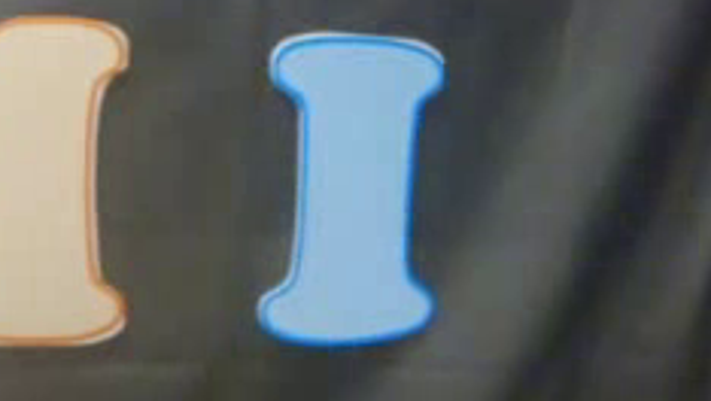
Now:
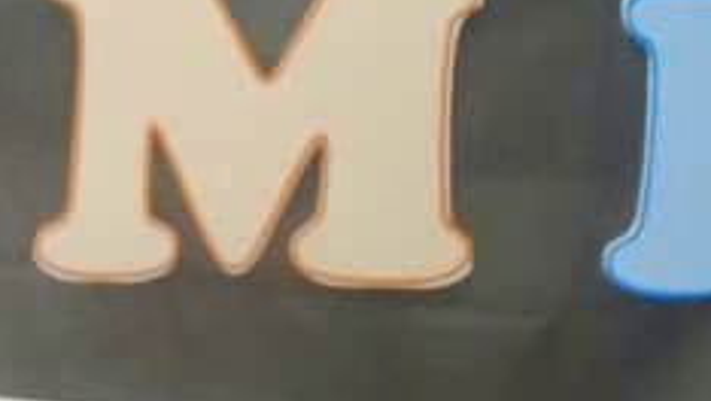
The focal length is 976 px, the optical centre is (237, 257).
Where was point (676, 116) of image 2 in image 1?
[328, 167]
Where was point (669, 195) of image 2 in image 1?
[324, 245]
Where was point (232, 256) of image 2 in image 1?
out of view
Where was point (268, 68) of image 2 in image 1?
out of view
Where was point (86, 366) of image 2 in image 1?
out of view
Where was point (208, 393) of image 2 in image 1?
out of view
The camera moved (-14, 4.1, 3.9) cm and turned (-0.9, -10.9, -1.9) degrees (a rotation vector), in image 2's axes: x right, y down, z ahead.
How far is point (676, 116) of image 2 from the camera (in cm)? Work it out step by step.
Match in image 1: (328, 167)
Lens distortion: too large to triangulate
Depth ≈ 79.9 cm
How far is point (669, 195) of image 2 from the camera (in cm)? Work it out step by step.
Match in image 1: (324, 245)
Lens distortion: too large to triangulate
Depth ≈ 80.5 cm
